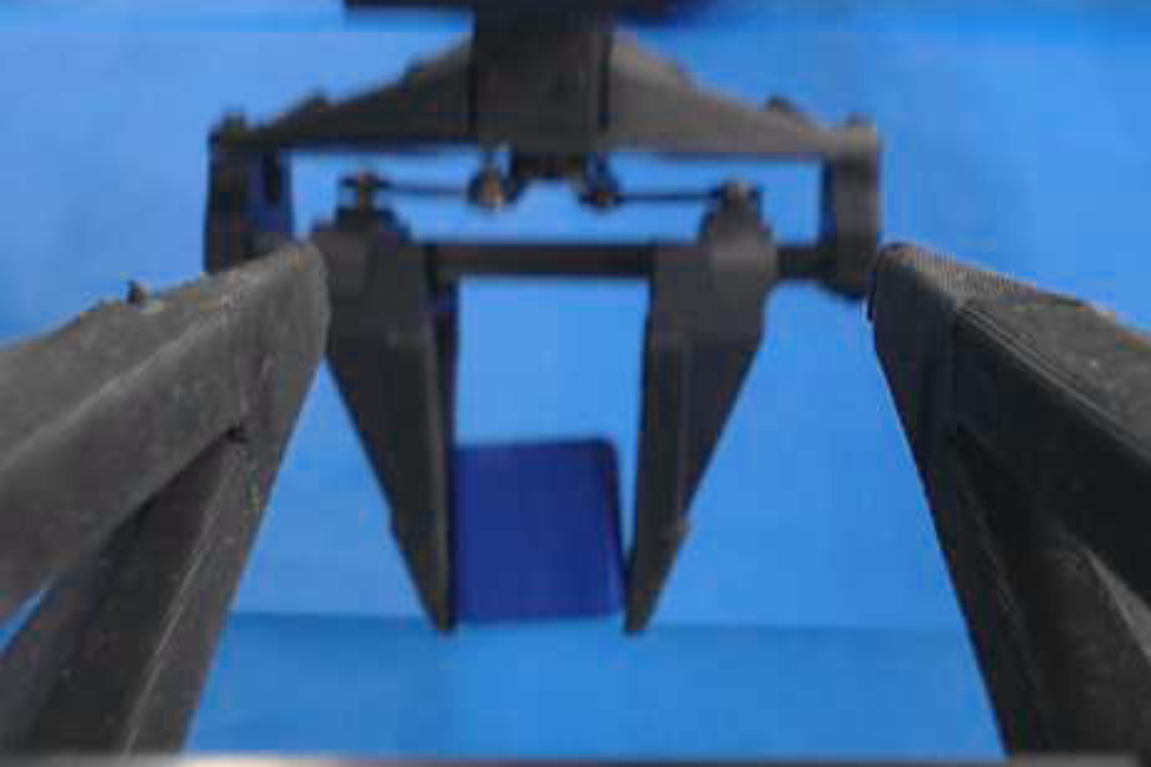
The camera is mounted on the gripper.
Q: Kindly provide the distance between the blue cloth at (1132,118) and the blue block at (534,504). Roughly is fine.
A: ~14 in
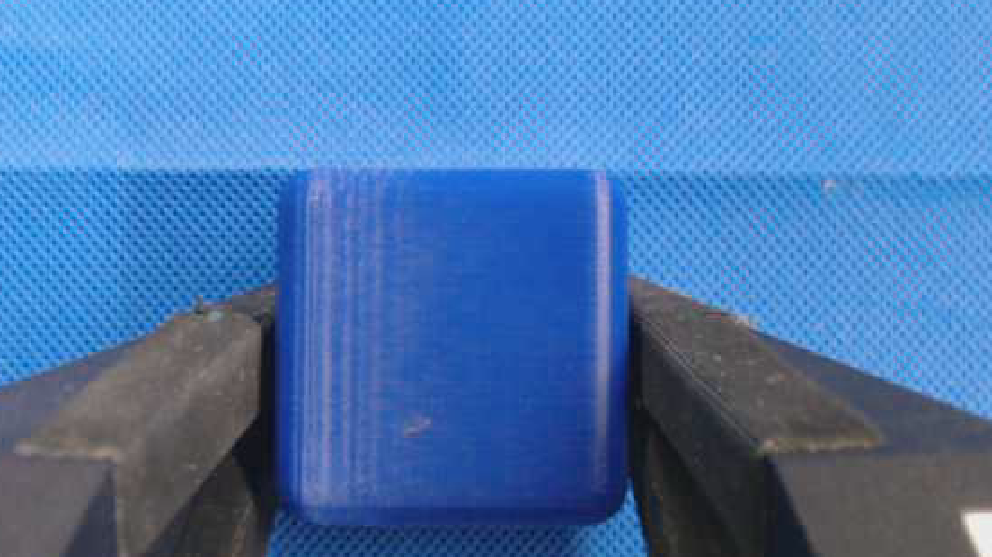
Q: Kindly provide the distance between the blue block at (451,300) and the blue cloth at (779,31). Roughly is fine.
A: ~3 in
